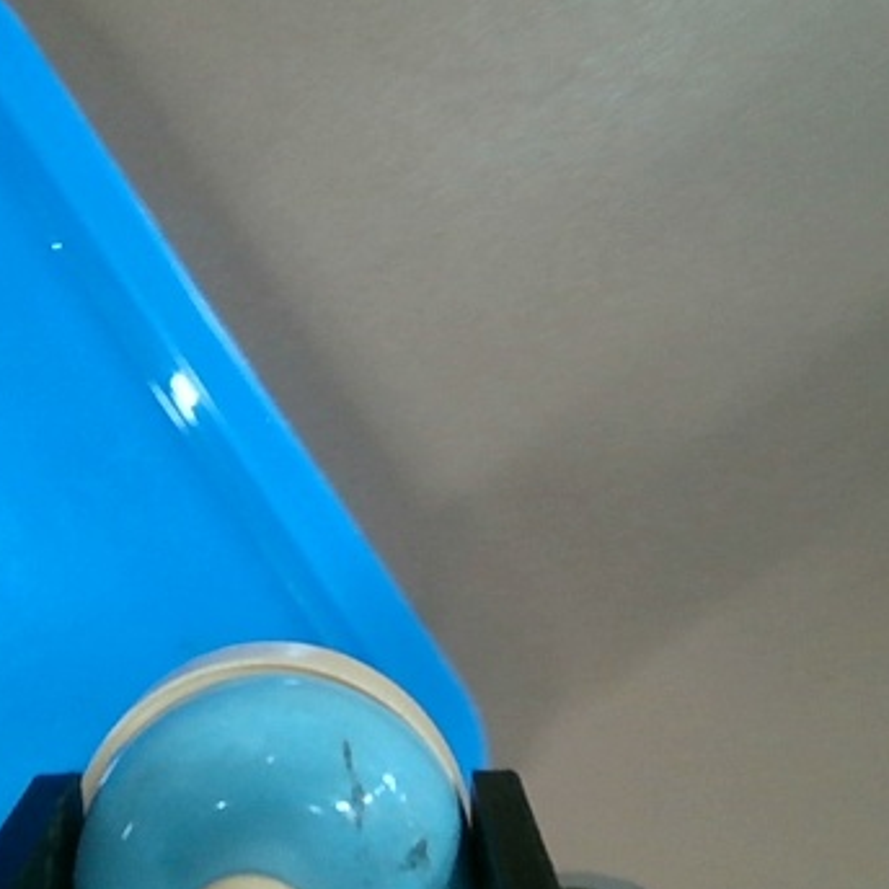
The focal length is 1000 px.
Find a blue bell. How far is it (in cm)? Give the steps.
Location: (270, 859)
Edge pixels: (78, 855), (463, 855)
Apparent size = 463 - 78 = 385 px
Physical size ~ 5.5 cm
Distance = focal length * physical size / apparent size = 1000 * 5.5 / 385 = 14.3 cm
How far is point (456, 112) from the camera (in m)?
0.27
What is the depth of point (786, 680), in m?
0.28
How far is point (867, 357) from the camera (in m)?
0.28
